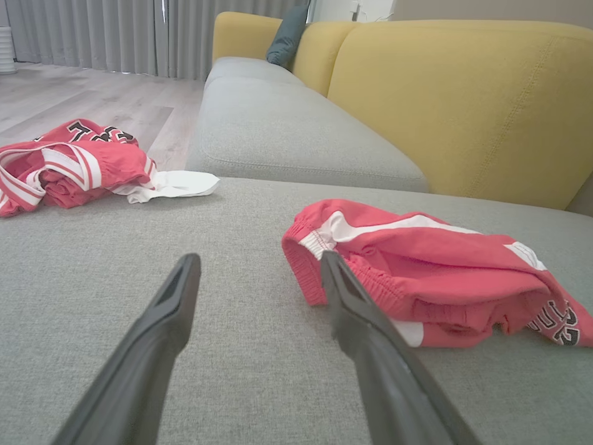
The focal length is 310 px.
Please report the distance between the lens and pixel column 199, row 41. (Unit: feet) No need to be exact.
11

distance from camera to pixel column 263, row 38? (Unit: feet) No need to be exact.
8

If I'm looking through this camera, how far away is pixel column 57, row 70? (Unit: feet) No need to be exact.
9

Give me the range from the camera to pixel column 514, row 96. (Unit: feet) No need to be exact.
2

For the log: distance between pixel column 22, row 39 and pixel column 117, row 28? (Unit: feet) No need to be exact.
3

